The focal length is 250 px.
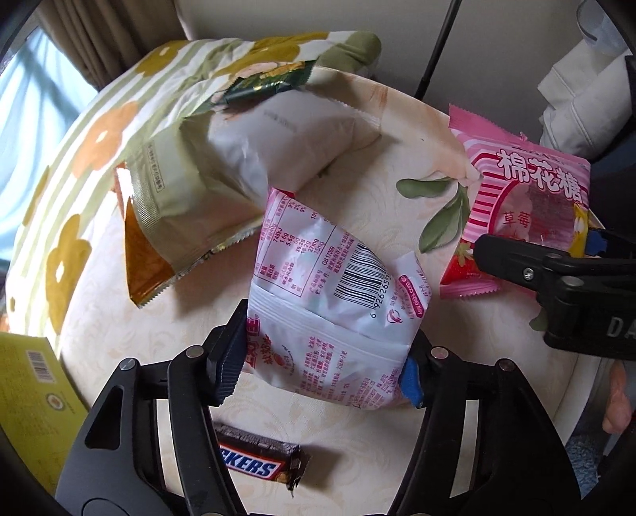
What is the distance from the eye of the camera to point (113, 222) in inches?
7.25

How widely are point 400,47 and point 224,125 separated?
642 mm

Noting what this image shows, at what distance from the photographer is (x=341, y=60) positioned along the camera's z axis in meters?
0.404

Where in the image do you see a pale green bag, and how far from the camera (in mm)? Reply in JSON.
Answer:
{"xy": [174, 190], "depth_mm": 120}

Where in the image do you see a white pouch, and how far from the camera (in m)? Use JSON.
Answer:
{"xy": [289, 139], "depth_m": 0.136}

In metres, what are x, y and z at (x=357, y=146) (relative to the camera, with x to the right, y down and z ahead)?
(0.030, -0.075, 0.177)

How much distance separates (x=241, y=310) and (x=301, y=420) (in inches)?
3.62

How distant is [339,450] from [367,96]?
0.277m

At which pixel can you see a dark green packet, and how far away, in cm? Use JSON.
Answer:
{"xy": [270, 79], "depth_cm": 17.0}

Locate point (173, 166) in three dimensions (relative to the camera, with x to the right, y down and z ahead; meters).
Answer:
(-0.085, -0.046, 0.122)

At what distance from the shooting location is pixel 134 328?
0.496 ft

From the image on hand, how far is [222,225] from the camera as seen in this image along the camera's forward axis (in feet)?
0.452

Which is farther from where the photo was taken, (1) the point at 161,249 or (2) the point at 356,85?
(2) the point at 356,85

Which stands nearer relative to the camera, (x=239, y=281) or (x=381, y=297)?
(x=381, y=297)

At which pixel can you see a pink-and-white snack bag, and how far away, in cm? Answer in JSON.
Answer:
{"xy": [338, 301], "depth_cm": 8.7}

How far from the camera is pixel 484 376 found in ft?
0.204

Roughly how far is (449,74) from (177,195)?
0.693m

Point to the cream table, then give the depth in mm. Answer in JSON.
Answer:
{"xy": [397, 131], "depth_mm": 183}

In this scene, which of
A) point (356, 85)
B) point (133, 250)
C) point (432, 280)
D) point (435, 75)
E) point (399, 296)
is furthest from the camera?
point (435, 75)

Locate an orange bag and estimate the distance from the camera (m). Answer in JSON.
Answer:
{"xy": [143, 258], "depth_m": 0.124}

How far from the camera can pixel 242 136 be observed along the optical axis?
126mm

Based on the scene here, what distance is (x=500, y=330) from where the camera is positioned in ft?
0.440

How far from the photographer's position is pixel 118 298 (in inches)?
6.26
